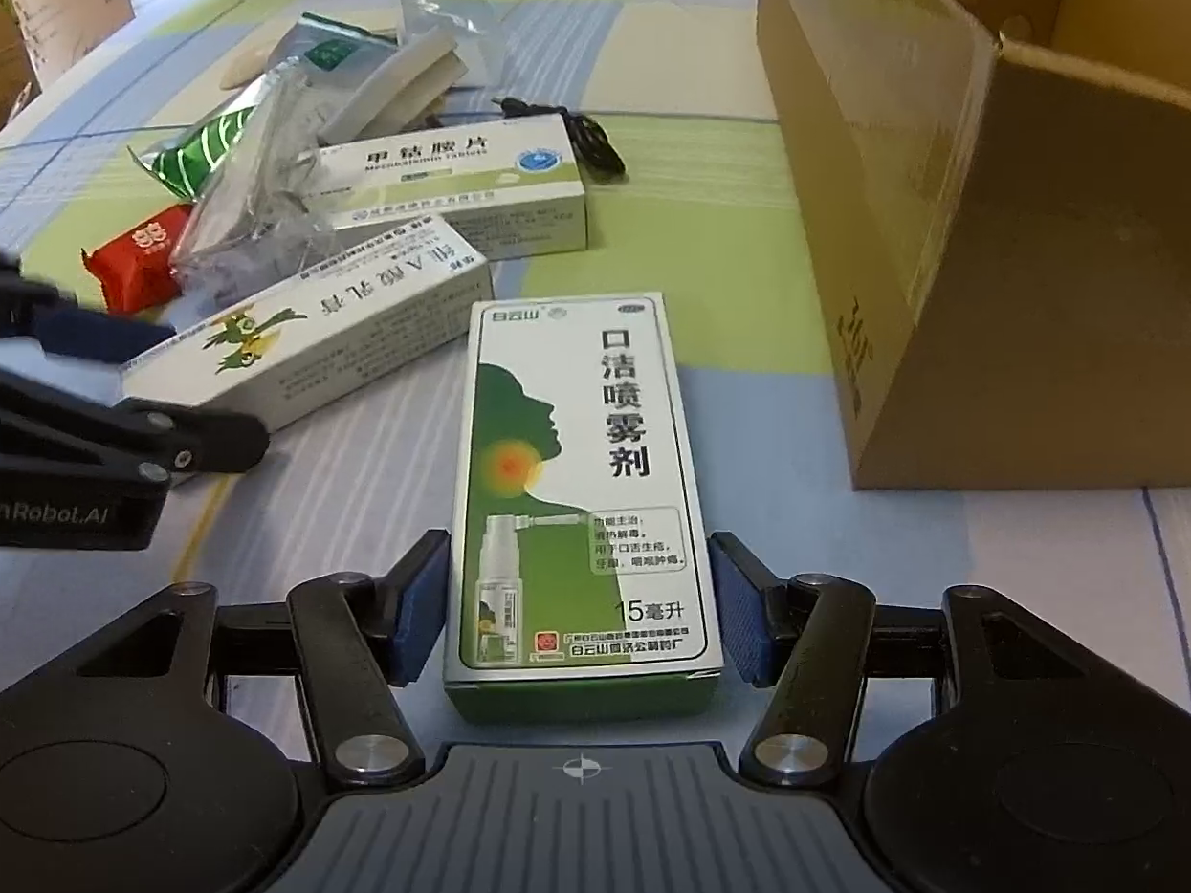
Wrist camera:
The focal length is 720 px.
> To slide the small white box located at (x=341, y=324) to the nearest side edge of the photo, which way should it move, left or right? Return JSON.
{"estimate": "left"}
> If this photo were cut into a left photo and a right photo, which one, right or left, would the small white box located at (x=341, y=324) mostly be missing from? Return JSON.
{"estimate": "right"}
